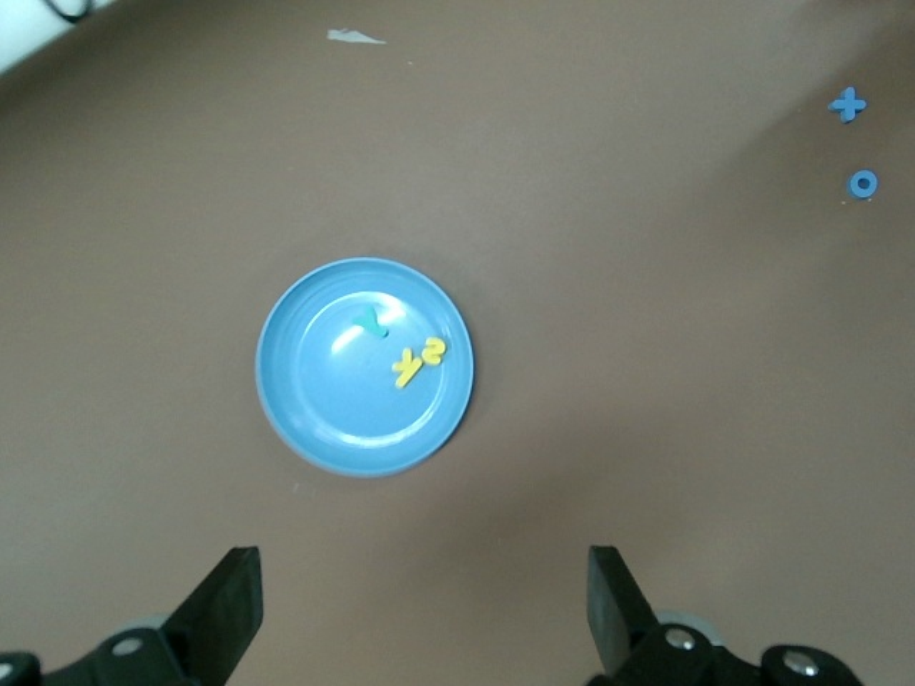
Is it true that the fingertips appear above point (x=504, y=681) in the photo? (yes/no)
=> Yes.
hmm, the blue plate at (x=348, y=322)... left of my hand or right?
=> Left.
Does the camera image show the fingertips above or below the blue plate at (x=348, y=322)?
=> Below.
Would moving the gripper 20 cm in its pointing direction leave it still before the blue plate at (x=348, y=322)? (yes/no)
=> Yes.
